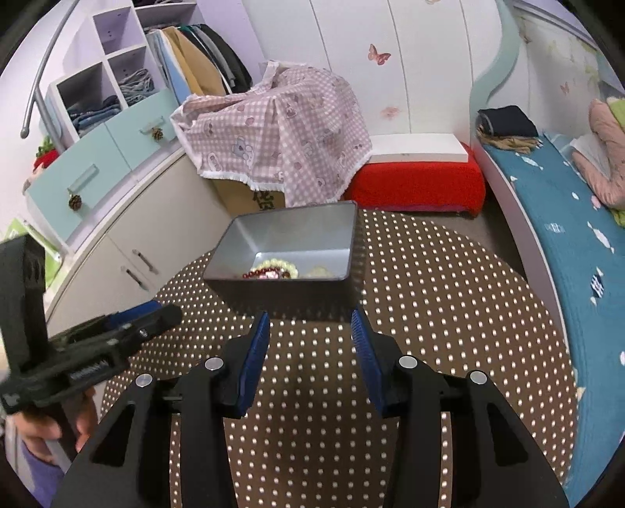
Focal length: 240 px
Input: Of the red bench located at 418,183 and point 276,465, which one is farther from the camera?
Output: The red bench located at 418,183, by depth.
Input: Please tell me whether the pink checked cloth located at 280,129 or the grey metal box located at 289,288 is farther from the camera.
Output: That's the pink checked cloth.
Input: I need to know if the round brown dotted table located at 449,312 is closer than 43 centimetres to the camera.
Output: Yes
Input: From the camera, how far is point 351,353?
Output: 19.7 centimetres.
